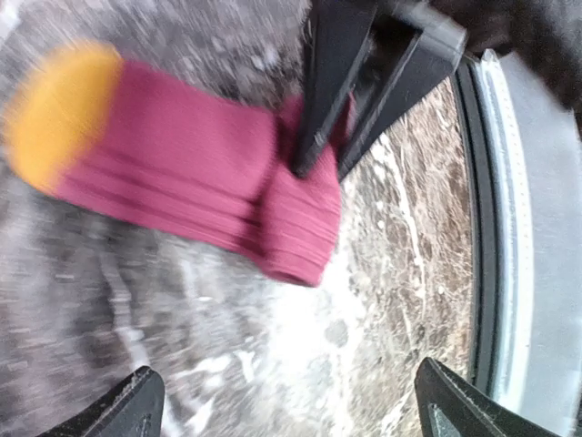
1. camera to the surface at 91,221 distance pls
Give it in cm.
12
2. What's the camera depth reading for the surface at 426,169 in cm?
20
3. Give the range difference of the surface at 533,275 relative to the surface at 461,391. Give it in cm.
19
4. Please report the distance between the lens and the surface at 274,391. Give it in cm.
14
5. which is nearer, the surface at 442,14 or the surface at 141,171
surface at 442,14
